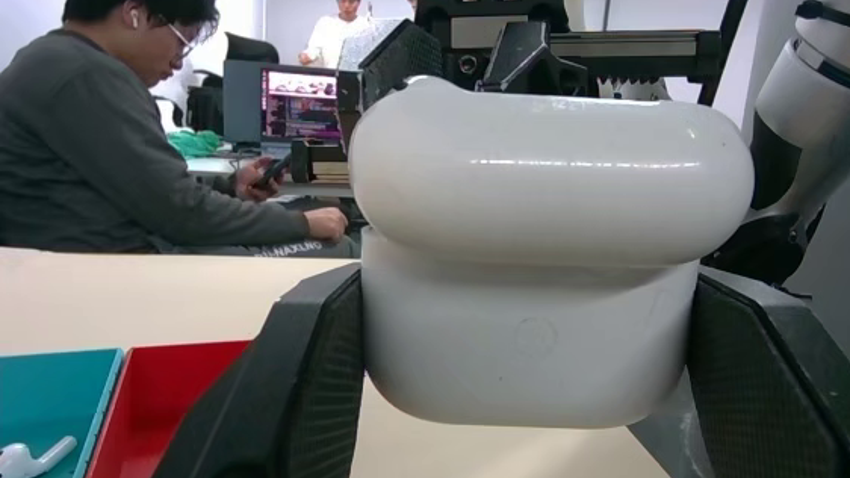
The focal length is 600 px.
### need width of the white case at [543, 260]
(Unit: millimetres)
50 mm

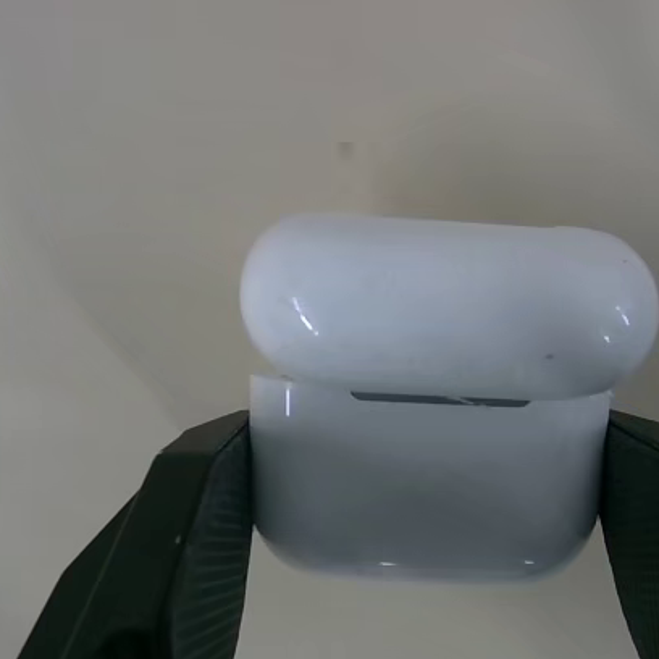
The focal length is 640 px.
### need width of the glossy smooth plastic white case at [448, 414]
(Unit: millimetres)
49 mm

